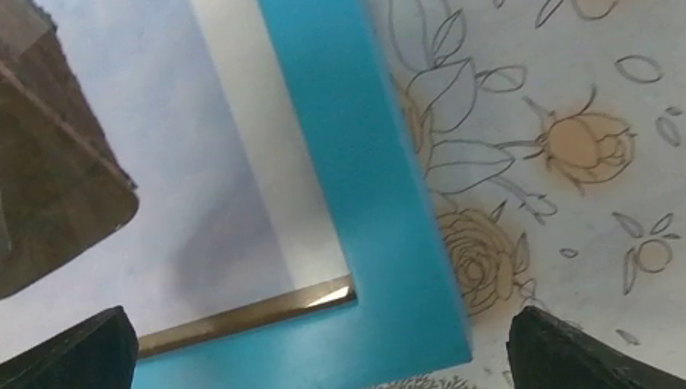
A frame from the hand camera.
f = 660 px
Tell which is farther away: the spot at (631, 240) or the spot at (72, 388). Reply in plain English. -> Between the spot at (631, 240) and the spot at (72, 388), the object deeper in the scene is the spot at (631, 240).
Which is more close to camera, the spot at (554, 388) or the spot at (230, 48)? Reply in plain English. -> In the comparison between the spot at (554, 388) and the spot at (230, 48), the closer to the camera is the spot at (554, 388).
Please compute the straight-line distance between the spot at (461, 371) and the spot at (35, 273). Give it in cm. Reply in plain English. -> The straight-line distance between the spot at (461, 371) and the spot at (35, 273) is 11.6 cm.
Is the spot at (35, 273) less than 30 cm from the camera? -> Yes
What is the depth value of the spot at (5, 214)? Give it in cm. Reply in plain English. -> The camera is separated from the spot at (5, 214) by 17.4 cm.
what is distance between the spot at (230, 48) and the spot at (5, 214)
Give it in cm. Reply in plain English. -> The direct distance between the spot at (230, 48) and the spot at (5, 214) works out to 7.7 cm.
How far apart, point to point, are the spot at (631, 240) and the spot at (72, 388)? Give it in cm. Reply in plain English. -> Going straight from the spot at (631, 240) to the spot at (72, 388) covers 12.4 cm.
